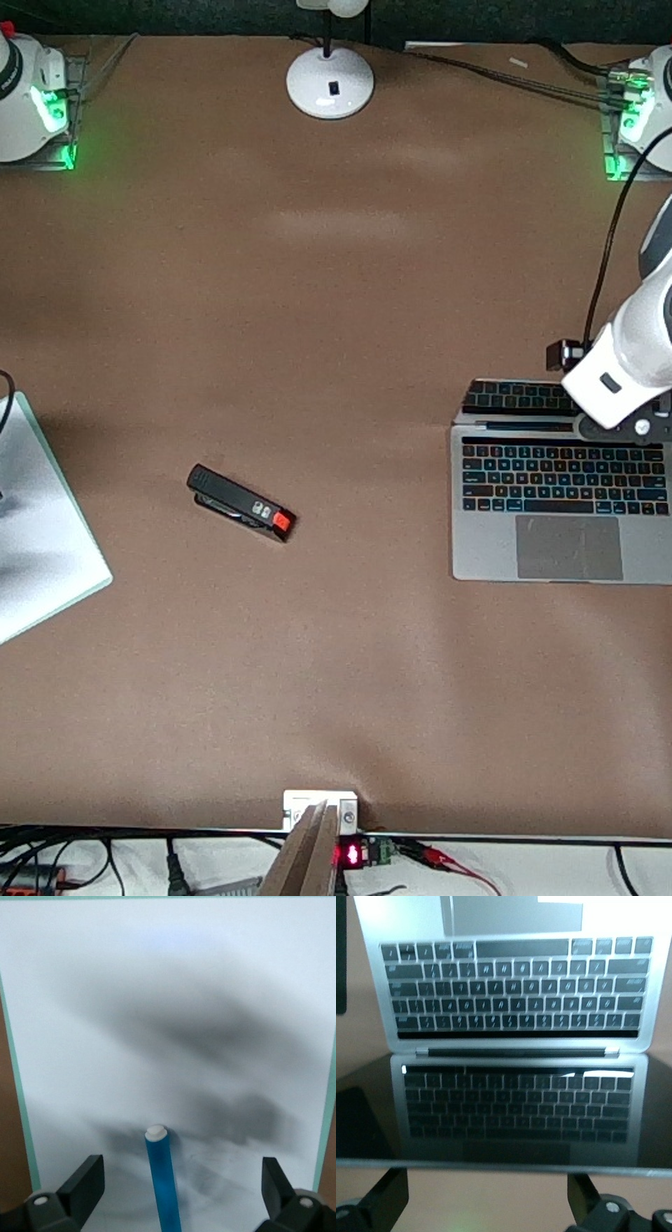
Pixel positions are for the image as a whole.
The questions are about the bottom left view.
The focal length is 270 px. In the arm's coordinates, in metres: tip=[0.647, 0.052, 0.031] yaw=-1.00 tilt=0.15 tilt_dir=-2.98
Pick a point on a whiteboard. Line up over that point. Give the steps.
Whiteboard: at (187, 1036)
Going straight down, the gripper lands at: (190, 1137)
Gap right in the image ≈ 0.001 m
Gap up in the image ≈ 0.073 m
Image right, in the arm's axes = (cos(yaw), sin(yaw)) = (cos(-1.00), sin(-1.00)) = (0.540, -0.841)
Image up, in the arm's axes = (-sin(yaw), cos(yaw)) = (0.841, 0.540)
Move = gap right × image right + gap up × image up = 0.001 × (0.540, -0.841) + 0.073 × (0.841, 0.540) = (0.062, 0.039) m
New position = tip + move = (0.647, 0.052) + (0.062, 0.039) = (0.709, 0.091) m
Length of the move = √(0.062² + 0.039²) = 0.073 m
Already lined up (within 0.02 m)? 0.073 ≥ 0.02, so no
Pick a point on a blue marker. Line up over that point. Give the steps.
Blue marker: at (162, 1176)
Going straight down, the gripper lands at: (190, 1137)
Gap right in the image ≈ -0.019 m
Gap up in the image ≈ -0.022 m
Image right, in the arm's axes = (cos(yaw), sin(yaw)) = (cos(-1.00), sin(-1.00)) = (0.540, -0.841)
Image up, in the arm's axes = (-sin(yaw), cos(yaw)) = (0.841, 0.540)
Move = gap right × image right + gap up × image up = -0.019 × (0.540, -0.841) + (-0.022) × (0.841, 0.540) = (-0.029, 0.004) m
New position = tip + move = (0.647, 0.052) + (-0.029, 0.004) = (0.618, 0.056) m
Length of the move = √((-0.029)² + 0.004²) = 0.029 m
Already lined up (within 0.02 m)? 0.029 ≥ 0.02, so no
